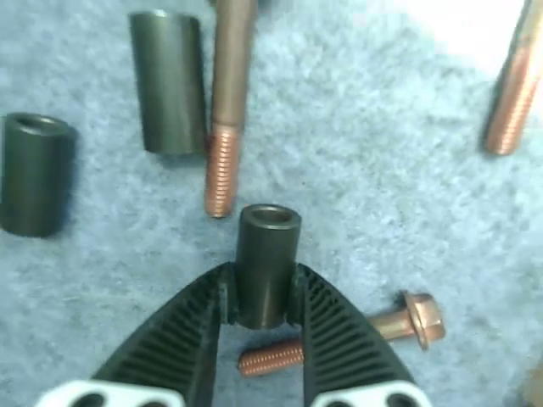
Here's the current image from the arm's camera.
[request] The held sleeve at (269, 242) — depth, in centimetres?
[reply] 10.4 cm.
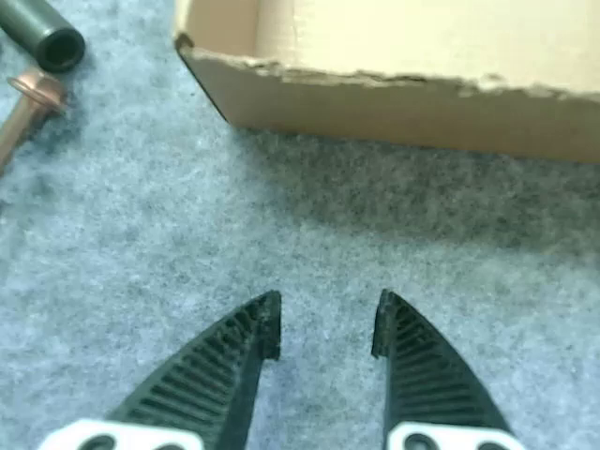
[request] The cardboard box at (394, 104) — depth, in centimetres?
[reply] 10.3 cm.
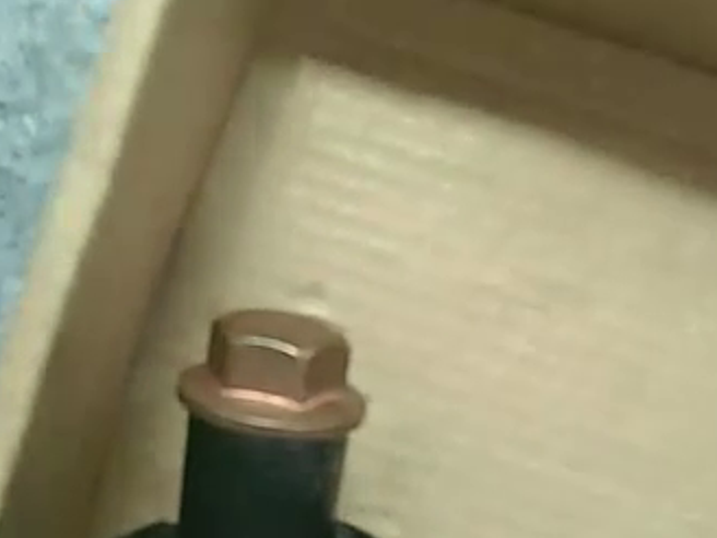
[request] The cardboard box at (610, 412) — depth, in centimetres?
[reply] 14.7 cm.
